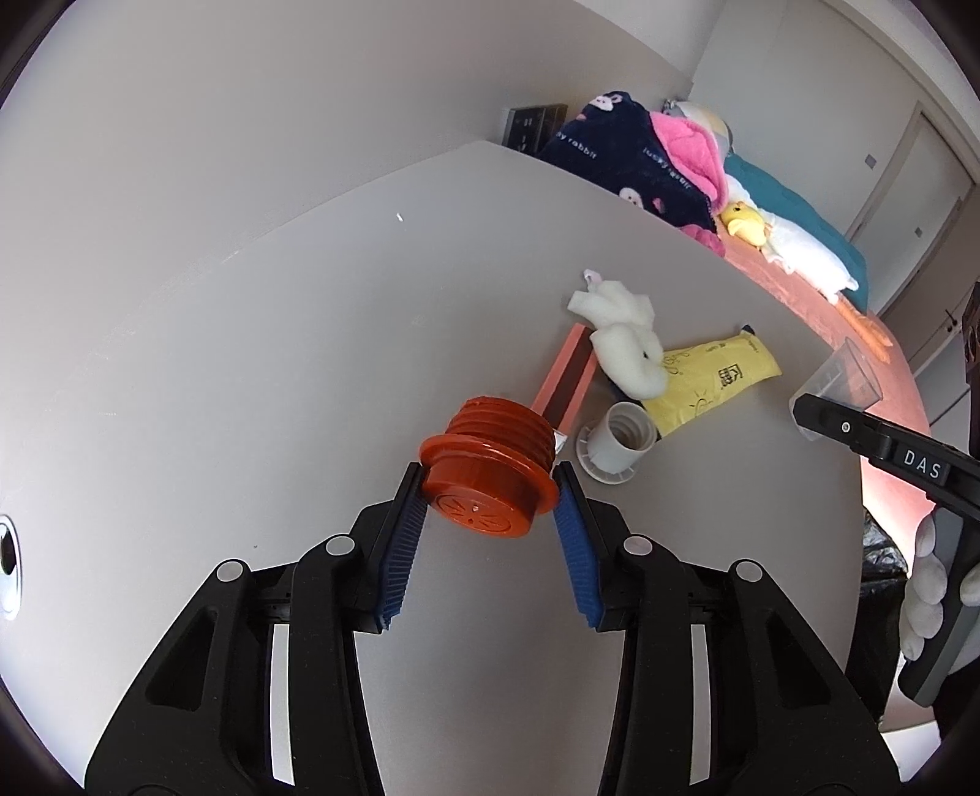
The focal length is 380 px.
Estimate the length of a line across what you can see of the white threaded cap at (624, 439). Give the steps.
Actual span ≈ 3.7 cm
Endpoints: (584, 471), (651, 419)
Apparent span = sqrt((651 - 584)^2 + (471 - 419)^2) = 85 px
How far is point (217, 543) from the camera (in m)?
0.11
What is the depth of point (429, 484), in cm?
10.1
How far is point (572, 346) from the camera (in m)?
0.17
